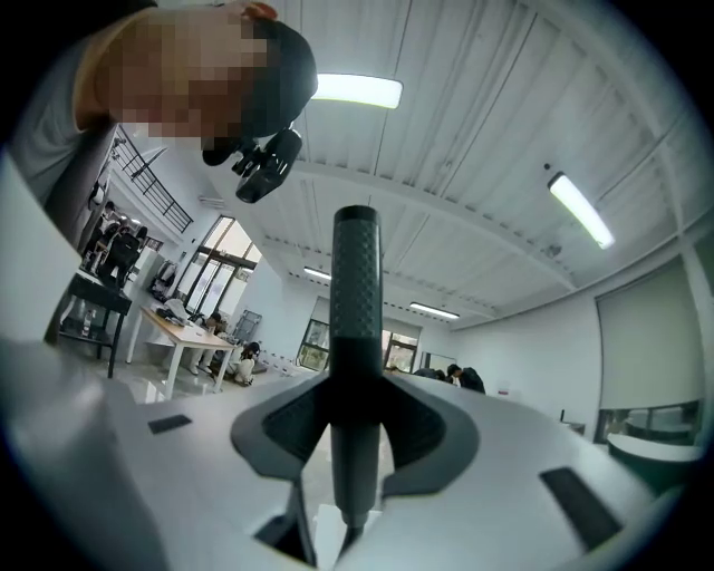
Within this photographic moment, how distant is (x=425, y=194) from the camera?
4.948ft

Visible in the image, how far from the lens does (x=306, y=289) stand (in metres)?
4.998

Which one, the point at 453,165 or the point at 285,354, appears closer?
the point at 453,165

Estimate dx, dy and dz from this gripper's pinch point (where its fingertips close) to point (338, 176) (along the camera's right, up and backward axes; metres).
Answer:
(-0.200, 1.142, -1.381)

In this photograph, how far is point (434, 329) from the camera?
4787 millimetres

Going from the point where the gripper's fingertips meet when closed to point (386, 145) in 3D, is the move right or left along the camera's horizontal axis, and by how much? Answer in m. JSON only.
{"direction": "right", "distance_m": 0.245}

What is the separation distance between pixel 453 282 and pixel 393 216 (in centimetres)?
180.3

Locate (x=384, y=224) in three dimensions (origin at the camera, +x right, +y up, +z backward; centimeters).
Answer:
(32.9, 82.3, -214.6)

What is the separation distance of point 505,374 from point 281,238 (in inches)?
205.31

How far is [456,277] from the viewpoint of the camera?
2708 mm

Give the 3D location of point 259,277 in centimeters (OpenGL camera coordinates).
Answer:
(-320.5, 30.5, -492.5)

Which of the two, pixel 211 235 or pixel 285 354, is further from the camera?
pixel 211 235

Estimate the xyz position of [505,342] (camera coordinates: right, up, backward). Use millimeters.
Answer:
(3029, -1166, -2740)

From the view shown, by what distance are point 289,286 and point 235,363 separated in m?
2.913

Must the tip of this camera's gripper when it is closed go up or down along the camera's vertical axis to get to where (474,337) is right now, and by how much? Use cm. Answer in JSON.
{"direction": "down", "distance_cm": 124.5}

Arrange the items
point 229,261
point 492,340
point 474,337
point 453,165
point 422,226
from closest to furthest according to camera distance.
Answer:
point 453,165 < point 422,226 < point 492,340 < point 474,337 < point 229,261

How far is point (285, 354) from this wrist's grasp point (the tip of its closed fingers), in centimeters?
500.7

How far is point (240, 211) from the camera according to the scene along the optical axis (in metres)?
2.372

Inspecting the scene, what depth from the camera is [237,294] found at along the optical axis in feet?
16.330

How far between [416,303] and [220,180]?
12.991ft

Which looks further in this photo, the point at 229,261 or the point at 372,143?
the point at 229,261

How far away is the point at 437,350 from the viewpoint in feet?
14.889

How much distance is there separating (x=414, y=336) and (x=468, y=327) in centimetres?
161.1

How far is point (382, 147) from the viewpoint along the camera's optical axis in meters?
1.248

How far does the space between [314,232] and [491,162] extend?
2539 mm

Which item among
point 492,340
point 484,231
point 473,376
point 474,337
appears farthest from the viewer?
point 474,337

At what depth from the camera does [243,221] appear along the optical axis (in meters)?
2.559
